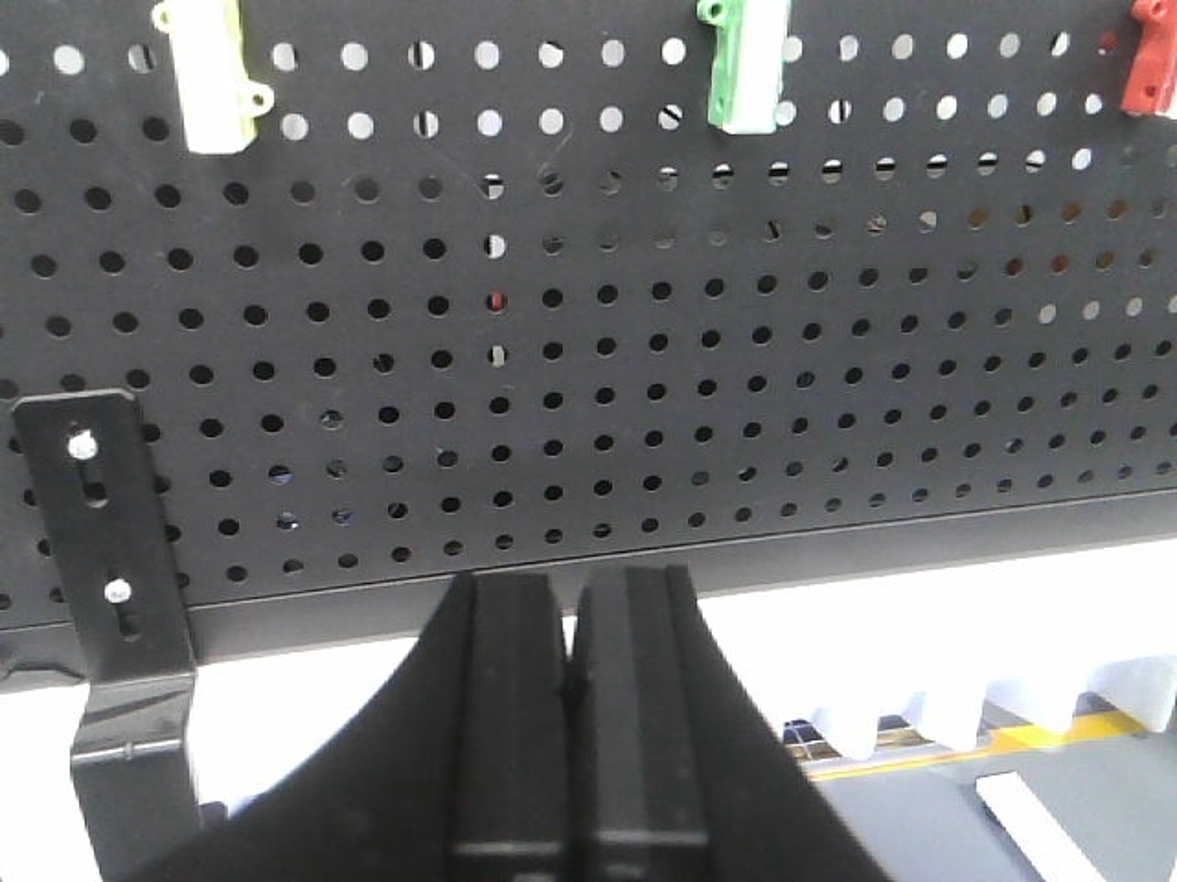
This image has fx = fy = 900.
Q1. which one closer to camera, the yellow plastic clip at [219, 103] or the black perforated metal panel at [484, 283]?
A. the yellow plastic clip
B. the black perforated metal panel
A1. A

